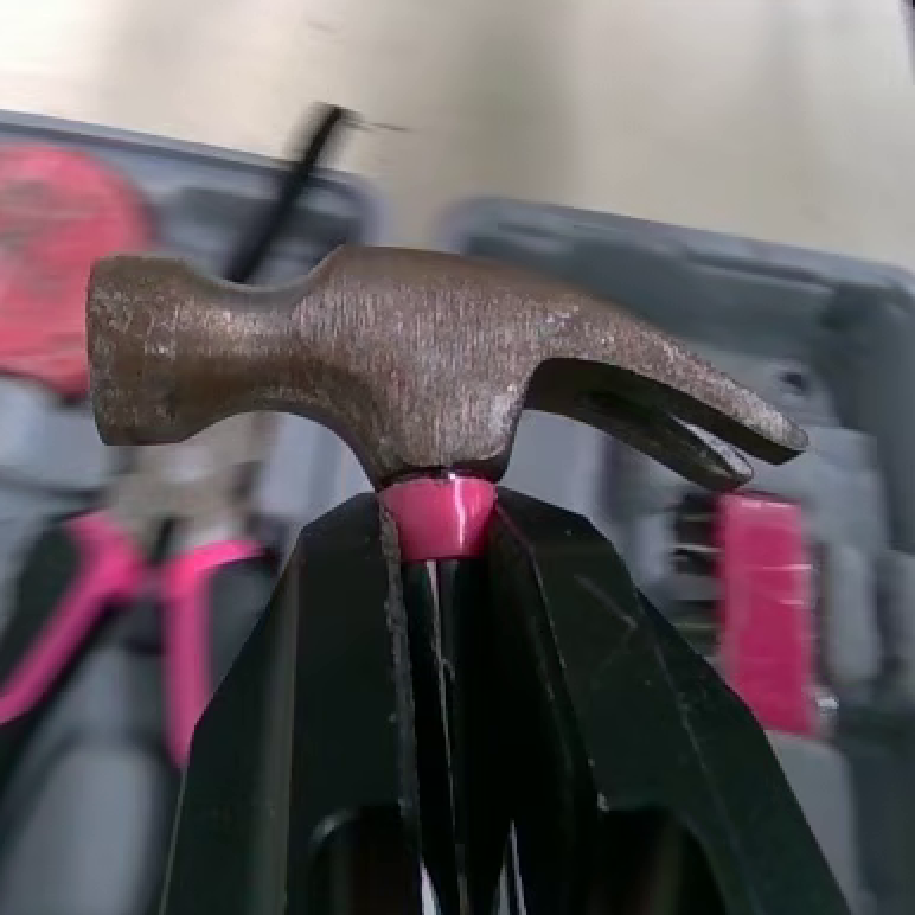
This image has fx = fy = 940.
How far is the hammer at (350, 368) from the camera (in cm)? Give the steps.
True size ≈ 6.3 cm
Edges: (91, 368), (714, 368)
Size in pixels = 714 − 91 = 623 px
Distance from the camera = focal length × true size / size in pixels = 940 × 6.3 / 623 = 9.5 cm
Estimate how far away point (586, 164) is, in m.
0.246
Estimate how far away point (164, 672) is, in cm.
16.7
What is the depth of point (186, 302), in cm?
9.2
